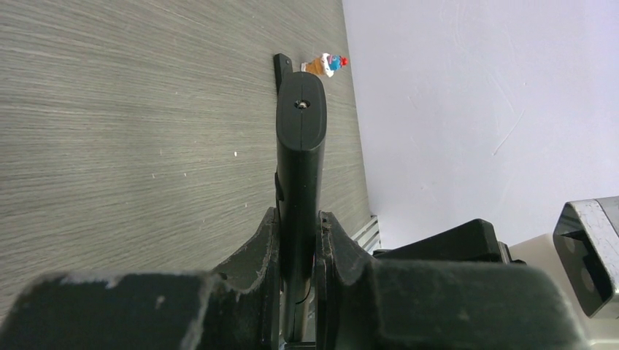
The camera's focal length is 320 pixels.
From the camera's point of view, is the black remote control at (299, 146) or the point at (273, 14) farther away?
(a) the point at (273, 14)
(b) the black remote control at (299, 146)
a
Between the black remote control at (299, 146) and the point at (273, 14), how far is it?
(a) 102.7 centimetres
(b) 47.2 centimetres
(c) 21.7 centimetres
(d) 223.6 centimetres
b
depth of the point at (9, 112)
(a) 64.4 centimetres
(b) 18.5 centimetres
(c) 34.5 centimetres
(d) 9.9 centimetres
b
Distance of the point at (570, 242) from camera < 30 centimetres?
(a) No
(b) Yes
b
